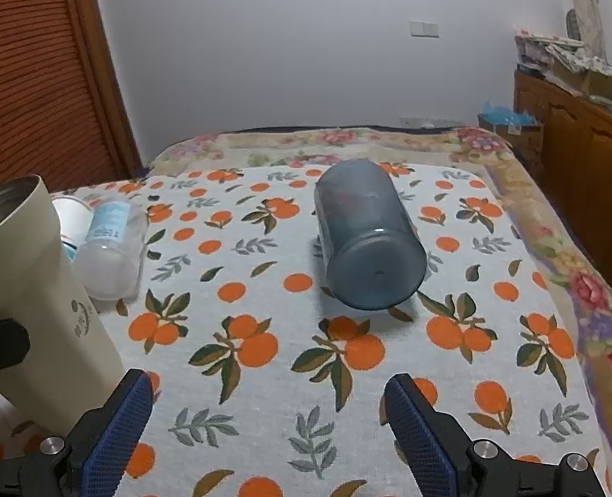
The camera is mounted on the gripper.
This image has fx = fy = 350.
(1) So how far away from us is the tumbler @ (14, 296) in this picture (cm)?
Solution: 9.9 centimeters
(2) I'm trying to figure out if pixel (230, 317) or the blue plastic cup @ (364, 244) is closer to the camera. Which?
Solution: The blue plastic cup @ (364, 244)
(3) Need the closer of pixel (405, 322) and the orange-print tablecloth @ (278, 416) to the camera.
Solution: The orange-print tablecloth @ (278, 416)
